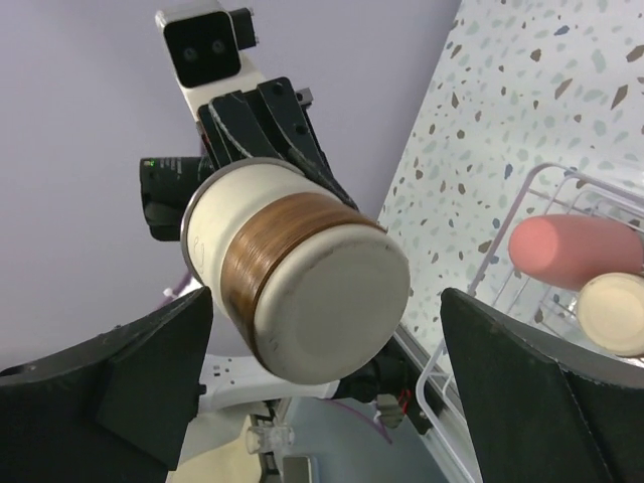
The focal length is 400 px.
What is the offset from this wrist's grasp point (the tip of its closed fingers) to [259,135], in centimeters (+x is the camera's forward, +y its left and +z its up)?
(7.9, 4.0, 8.3)

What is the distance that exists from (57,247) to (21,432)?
2.366 ft

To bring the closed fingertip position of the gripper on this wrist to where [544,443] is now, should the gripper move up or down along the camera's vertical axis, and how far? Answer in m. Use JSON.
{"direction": "down", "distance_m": 0.021}

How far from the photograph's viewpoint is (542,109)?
0.510 metres

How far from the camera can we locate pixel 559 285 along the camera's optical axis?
1.192 feet

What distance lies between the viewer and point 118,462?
0.083m

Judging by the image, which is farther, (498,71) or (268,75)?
(268,75)

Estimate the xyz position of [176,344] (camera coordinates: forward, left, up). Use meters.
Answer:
(0.113, 0.044, -0.028)

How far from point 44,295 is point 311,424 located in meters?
0.623

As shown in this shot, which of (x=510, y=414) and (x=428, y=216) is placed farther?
(x=428, y=216)

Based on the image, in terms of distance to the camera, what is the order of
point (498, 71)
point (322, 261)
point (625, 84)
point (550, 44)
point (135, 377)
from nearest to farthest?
point (135, 377)
point (322, 261)
point (625, 84)
point (550, 44)
point (498, 71)

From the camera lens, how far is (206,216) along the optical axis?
0.515ft

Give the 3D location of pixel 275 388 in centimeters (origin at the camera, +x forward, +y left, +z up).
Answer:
(54.1, 7.5, -19.3)

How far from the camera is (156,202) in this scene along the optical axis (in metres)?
0.302

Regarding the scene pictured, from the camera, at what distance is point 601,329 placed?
31.3cm

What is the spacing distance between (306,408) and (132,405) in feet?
3.144

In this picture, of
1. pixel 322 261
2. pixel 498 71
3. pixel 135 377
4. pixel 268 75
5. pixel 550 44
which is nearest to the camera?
pixel 135 377

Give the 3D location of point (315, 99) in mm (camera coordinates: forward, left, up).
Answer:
(696, 26, 261)

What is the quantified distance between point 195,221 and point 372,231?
0.268 feet

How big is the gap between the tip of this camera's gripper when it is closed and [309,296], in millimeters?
32

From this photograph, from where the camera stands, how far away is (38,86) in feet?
1.784

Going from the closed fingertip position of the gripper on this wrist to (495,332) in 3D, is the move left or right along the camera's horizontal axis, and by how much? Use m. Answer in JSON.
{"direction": "right", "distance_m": 0.043}

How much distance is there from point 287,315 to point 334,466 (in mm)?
838

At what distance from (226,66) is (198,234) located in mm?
148

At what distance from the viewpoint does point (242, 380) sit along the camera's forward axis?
1.708ft

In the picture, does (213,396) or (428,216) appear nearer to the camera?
(213,396)

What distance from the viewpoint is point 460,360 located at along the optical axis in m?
0.126
